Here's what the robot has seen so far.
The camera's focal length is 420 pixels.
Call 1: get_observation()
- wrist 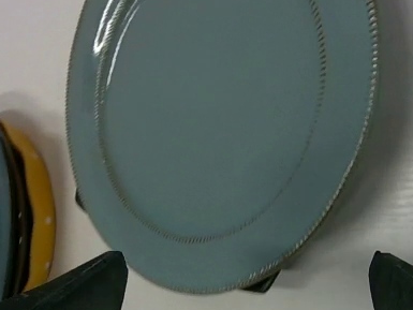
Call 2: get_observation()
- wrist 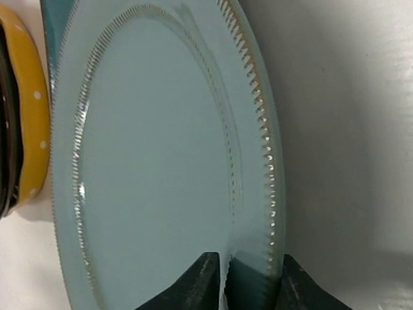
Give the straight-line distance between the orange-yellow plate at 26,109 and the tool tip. approx. 25.1 centimeters
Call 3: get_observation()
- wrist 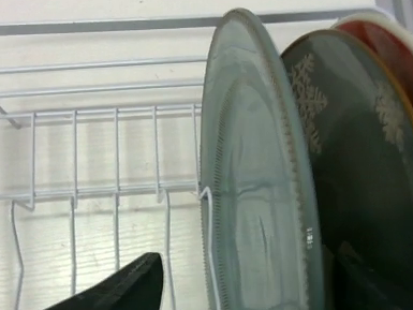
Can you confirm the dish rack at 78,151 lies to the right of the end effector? no
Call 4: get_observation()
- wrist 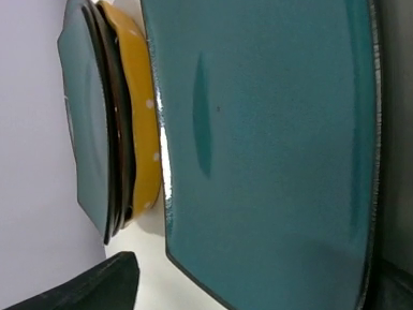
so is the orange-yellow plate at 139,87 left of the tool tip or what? yes
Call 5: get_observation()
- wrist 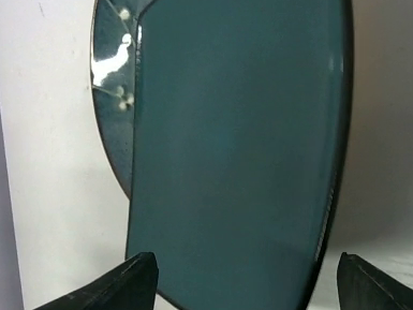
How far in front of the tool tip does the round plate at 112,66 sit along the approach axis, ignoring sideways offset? approx. 18.8 centimeters
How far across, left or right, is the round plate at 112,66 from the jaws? left by 9.6 centimeters
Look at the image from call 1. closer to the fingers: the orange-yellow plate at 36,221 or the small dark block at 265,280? the small dark block
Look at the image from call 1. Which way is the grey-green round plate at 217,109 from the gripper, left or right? left
